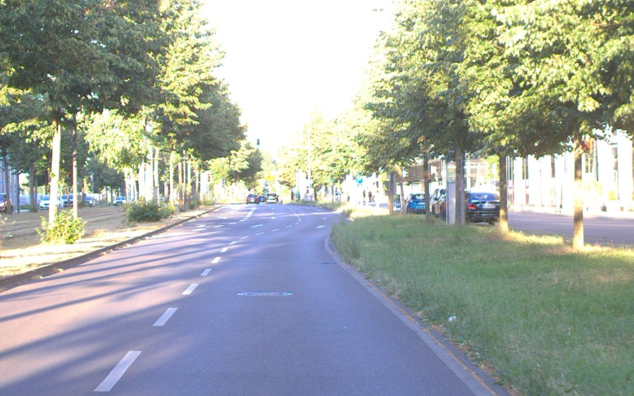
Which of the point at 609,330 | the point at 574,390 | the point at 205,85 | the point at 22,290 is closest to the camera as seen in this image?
the point at 574,390

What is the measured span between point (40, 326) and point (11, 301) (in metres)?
4.78

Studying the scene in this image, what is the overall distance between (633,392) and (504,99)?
20098 mm

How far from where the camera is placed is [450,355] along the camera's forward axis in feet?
50.5

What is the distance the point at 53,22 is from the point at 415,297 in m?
11.1

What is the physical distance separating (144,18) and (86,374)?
2897 cm

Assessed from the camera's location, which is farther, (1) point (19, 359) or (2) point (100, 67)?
(2) point (100, 67)

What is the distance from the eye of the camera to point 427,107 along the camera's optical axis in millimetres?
41468

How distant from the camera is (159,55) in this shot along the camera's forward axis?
42.1m

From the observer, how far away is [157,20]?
42.1m

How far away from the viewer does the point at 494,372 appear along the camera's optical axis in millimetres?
13479

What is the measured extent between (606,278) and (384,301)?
11.8 feet

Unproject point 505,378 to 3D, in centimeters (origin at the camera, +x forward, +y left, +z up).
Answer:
(1304, -157, -150)

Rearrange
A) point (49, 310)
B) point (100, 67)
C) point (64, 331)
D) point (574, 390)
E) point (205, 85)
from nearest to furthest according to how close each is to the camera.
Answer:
point (574, 390) → point (64, 331) → point (49, 310) → point (100, 67) → point (205, 85)

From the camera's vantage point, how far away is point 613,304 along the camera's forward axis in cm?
1906

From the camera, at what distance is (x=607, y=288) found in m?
22.2

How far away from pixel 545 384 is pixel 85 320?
9.96m

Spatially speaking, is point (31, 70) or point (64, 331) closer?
point (64, 331)

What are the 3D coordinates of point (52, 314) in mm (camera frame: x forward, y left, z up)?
(20638, 3496, -1536)

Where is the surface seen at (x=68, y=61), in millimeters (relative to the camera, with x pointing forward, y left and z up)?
(32833, 5217, 2851)

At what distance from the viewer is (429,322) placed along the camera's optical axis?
62.5 ft

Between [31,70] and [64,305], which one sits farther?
[31,70]

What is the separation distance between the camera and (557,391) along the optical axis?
1081 centimetres
